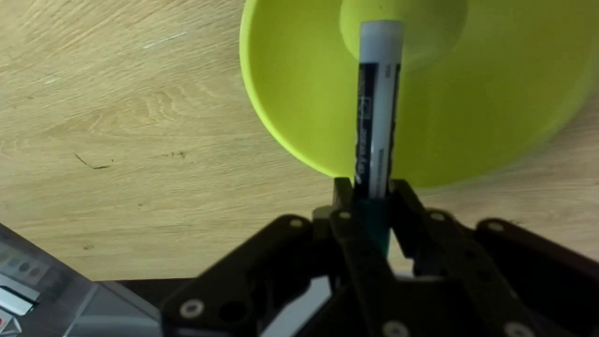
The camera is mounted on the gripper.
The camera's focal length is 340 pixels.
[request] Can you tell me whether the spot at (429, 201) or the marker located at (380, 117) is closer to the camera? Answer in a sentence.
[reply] When the spot at (429, 201) and the marker located at (380, 117) are compared by distance to the camera, the closer is the marker located at (380, 117).
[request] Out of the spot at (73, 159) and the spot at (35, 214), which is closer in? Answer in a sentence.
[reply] Between the spot at (73, 159) and the spot at (35, 214), the one more in the foreground is the spot at (73, 159).
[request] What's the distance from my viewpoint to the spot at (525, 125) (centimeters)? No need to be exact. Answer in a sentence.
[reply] The scene depth at the spot at (525, 125) is 20 cm.
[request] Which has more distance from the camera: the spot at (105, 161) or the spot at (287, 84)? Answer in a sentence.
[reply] Ranking the spot at (287, 84) and the spot at (105, 161) by depth, the farther comes out as the spot at (105, 161).
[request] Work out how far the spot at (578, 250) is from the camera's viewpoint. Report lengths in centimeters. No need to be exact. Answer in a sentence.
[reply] The camera sees the spot at (578, 250) at a depth of 37 cm.
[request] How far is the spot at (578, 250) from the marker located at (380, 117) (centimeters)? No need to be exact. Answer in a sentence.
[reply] The estimated distance from the marker located at (380, 117) to the spot at (578, 250) is 36 cm.
